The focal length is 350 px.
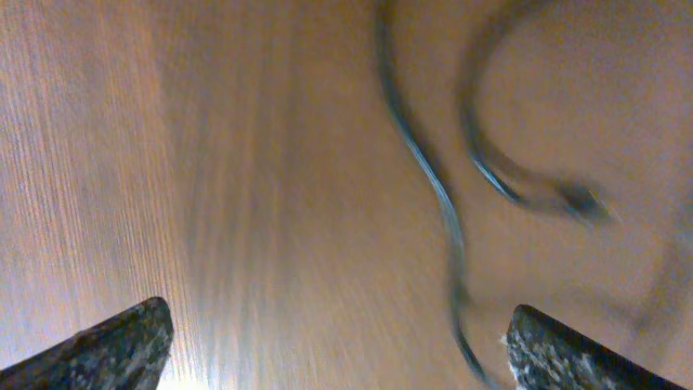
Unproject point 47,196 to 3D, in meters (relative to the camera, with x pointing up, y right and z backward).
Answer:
(0.000, -0.144, -0.167)

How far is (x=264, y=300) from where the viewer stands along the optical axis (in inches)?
7.42

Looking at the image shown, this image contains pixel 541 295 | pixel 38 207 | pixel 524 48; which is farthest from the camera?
pixel 541 295

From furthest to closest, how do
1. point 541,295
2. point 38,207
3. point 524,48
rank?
1. point 541,295
2. point 524,48
3. point 38,207

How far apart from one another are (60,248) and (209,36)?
0.417 feet

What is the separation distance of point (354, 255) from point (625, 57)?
19.0cm

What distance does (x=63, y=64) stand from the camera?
16.1cm

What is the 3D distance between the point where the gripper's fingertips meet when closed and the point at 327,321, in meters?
0.106

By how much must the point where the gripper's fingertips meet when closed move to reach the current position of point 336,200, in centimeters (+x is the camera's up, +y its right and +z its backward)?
(3.1, -0.5, -9.1)

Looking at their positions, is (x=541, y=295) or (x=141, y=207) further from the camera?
(x=541, y=295)

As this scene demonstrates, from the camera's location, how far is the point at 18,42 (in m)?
0.157

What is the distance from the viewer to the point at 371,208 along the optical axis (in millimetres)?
190

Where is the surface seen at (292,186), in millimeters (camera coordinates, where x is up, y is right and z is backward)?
(5, -28, -182)

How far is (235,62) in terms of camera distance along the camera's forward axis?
170mm

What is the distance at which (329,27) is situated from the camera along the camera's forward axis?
174mm

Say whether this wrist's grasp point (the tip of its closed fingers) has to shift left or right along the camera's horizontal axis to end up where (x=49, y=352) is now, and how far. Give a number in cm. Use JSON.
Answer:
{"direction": "left", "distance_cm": 5.3}

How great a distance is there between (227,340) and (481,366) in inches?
5.90

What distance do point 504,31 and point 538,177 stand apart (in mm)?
82

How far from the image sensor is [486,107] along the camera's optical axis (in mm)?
191

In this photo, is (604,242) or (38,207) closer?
(38,207)

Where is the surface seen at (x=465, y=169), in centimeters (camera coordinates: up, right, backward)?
(1.5, 6.5, -19.4)

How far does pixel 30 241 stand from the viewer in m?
0.169

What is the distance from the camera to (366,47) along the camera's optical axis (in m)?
0.178

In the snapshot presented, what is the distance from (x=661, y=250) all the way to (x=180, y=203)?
0.286 meters

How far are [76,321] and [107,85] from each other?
119 millimetres

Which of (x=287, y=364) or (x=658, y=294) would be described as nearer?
(x=287, y=364)

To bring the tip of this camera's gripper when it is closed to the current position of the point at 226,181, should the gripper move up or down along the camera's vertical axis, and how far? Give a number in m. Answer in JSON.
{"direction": "up", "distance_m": 0.041}
